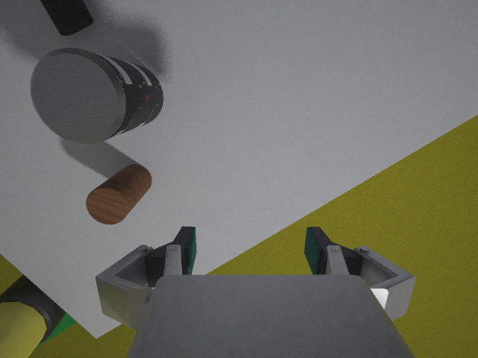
The cylinder at (119, 195) is on the left or the right of the end effector?
Answer:
Left.
The can at (93, 95) is on the left or the right of the end effector?
Answer:
Left.
The plug is on the left or the right of the end effector?
Answer:
Left.
